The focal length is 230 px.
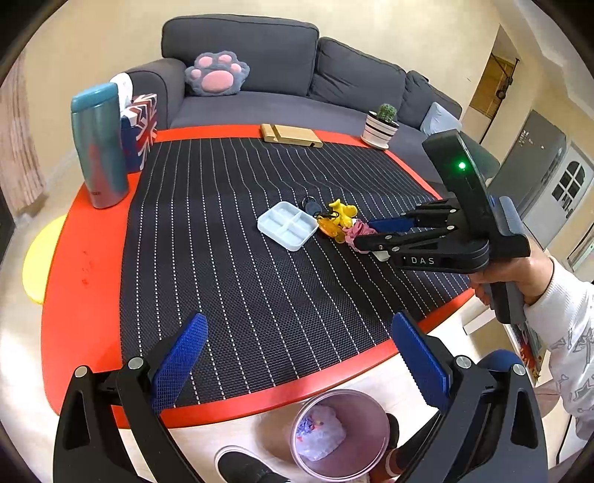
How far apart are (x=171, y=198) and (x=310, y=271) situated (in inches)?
7.53

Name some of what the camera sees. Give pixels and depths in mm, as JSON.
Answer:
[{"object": "pink trash bin", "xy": [340, 435], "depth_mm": 455}, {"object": "ball", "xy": [355, 231], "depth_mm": 257}]

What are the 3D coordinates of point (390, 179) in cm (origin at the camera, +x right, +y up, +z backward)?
(19.7, 15.6, -44.8)

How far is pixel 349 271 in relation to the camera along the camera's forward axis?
0.248 meters

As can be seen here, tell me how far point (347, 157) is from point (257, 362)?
1.458ft

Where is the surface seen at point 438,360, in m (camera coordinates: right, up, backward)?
(0.052, -0.040, -0.067)

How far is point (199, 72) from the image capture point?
66.0 cm

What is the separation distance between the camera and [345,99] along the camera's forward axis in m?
1.054

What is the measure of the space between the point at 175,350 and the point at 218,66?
105.1 cm

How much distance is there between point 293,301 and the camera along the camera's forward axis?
8.17 inches

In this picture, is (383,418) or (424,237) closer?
(424,237)

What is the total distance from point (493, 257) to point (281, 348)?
0.188 meters

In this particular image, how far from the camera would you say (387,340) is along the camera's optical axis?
0.201 m

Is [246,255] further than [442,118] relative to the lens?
No

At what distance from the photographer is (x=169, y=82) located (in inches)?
17.71

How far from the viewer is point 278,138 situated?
426 millimetres

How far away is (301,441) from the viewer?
0.433m

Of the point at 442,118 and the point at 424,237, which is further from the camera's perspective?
the point at 442,118
